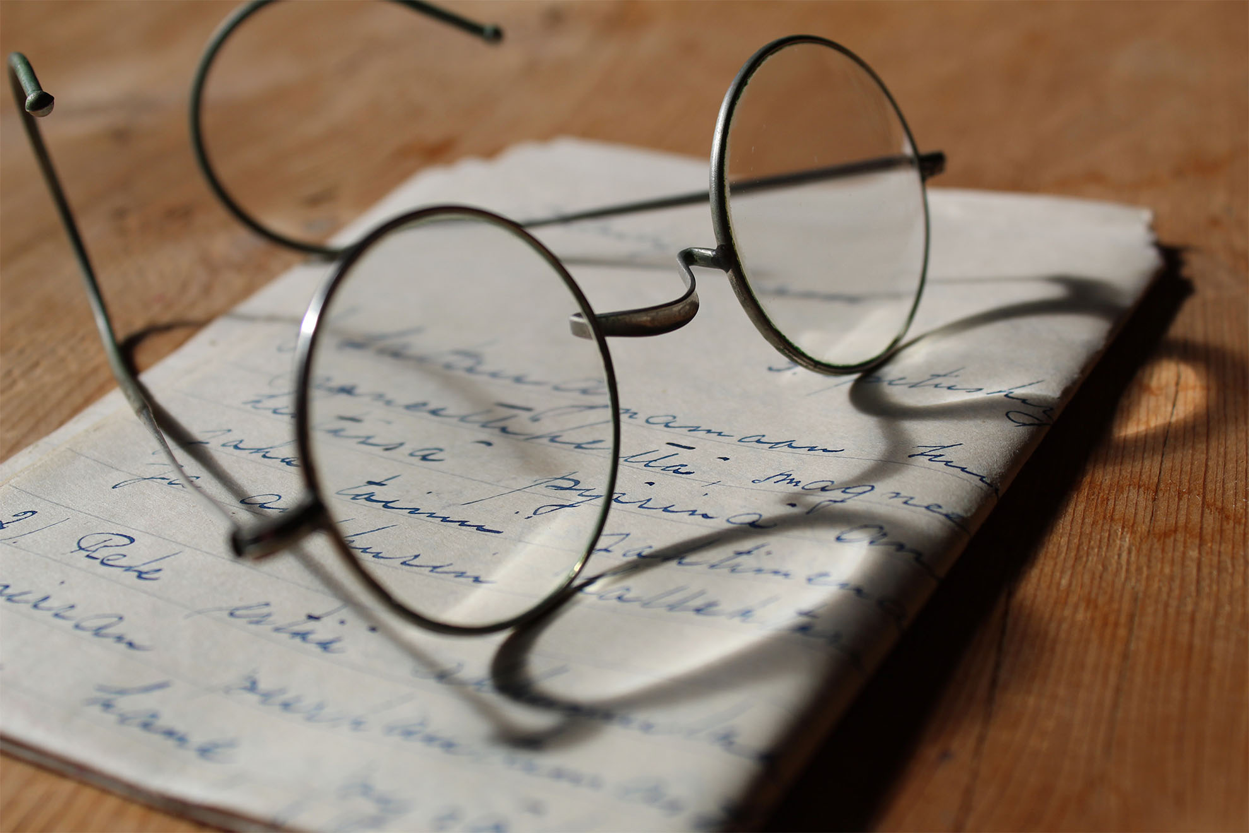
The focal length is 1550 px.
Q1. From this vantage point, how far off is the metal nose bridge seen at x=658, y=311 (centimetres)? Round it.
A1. It's 14 centimetres away.

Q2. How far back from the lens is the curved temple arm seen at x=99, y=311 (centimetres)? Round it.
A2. The camera is 18 centimetres from the curved temple arm seen at x=99, y=311.

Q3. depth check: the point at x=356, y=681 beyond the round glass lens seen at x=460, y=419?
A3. no

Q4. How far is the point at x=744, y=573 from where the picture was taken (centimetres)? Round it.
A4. Maybe 14 centimetres.

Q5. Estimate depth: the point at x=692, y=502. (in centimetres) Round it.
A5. Maybe 14 centimetres.

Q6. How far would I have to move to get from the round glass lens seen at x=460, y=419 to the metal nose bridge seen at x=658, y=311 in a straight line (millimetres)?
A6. That's roughly 28 millimetres.

